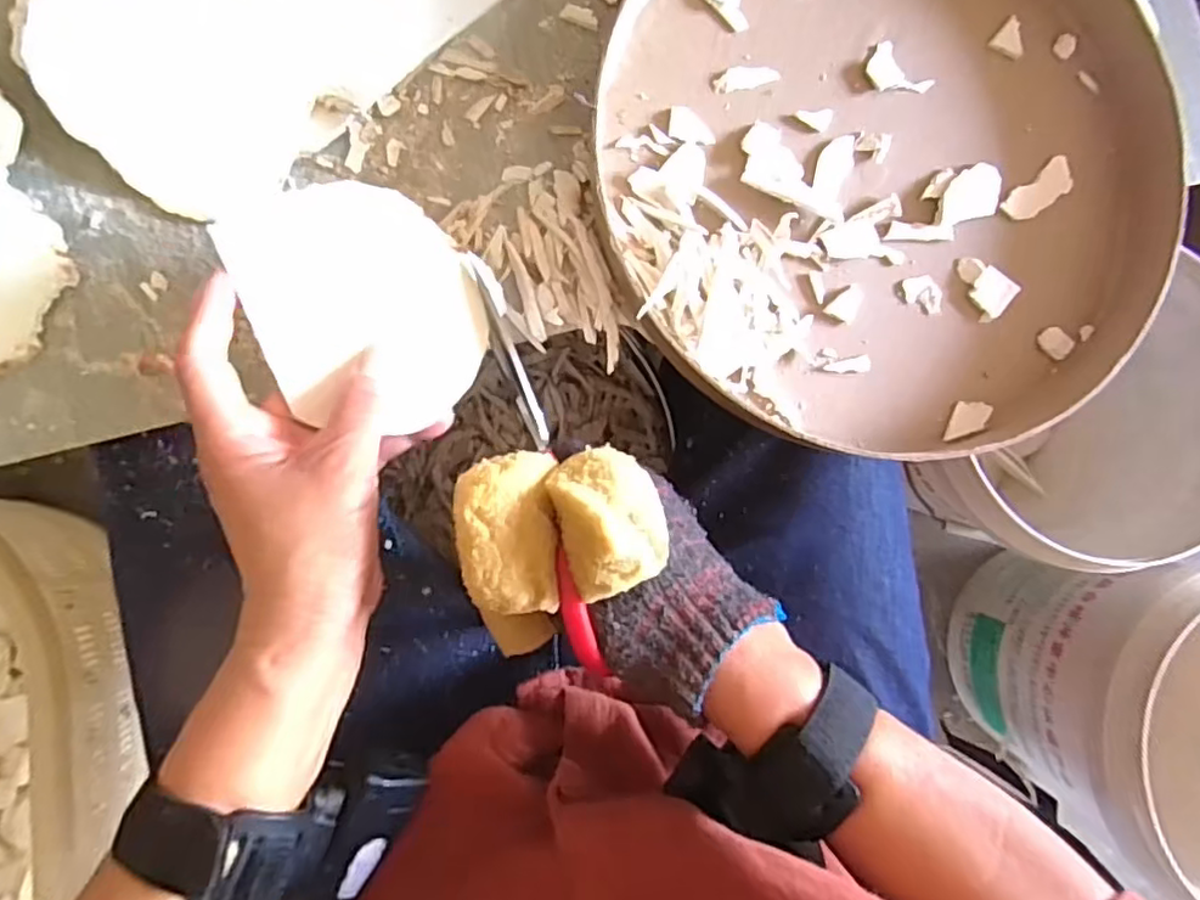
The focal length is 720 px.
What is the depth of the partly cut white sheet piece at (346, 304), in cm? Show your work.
Edges: (311, 184), (419, 431)
True size ≈ 11.9 cm
Size in the image = sqrt((419 - 311)^2 + (431 - 184)^2) = 270 px
Distance = focal length * true size / size in the image = 720 * 11.9 / 270 = 31.7 cm
